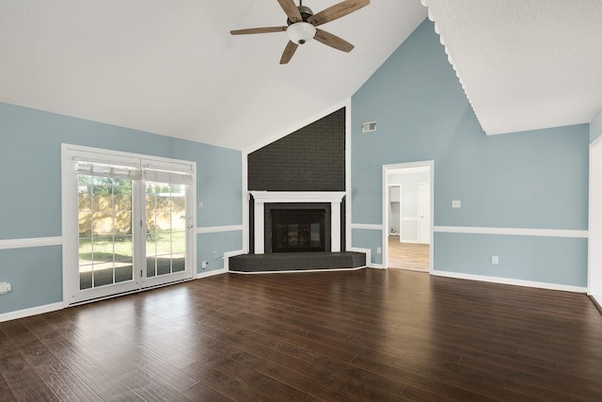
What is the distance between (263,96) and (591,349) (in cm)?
493

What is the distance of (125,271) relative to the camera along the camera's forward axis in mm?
4258

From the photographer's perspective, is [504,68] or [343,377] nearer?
[343,377]

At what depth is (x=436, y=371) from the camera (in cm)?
217

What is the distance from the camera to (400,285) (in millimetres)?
4551

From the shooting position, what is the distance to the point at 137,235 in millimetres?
4363

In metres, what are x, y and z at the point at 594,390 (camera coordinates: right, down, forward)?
(1.93, 1.25, 1.94)

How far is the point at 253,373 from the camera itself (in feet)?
7.09

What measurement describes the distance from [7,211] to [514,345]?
17.3ft

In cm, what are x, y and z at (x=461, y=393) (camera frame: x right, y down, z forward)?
(104, 125, 191)

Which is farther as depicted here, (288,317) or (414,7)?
(414,7)

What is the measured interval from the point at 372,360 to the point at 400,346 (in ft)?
1.22

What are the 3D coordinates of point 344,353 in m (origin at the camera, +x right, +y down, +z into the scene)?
(0.36, 1.26, 2.43)

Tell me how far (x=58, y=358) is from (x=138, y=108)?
300 centimetres

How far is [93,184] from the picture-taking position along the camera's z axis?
3945mm

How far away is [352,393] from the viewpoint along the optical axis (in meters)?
1.91

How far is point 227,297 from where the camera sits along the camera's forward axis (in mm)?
4012

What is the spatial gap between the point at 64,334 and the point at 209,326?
4.50 ft

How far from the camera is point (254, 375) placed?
2.14 m

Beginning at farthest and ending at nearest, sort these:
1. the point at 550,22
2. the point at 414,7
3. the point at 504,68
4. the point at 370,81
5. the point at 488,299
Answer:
the point at 370,81 → the point at 414,7 → the point at 488,299 → the point at 504,68 → the point at 550,22

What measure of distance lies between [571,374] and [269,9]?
4.53m

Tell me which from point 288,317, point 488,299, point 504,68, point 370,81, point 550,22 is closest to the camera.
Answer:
point 550,22

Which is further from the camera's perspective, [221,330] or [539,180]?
[539,180]
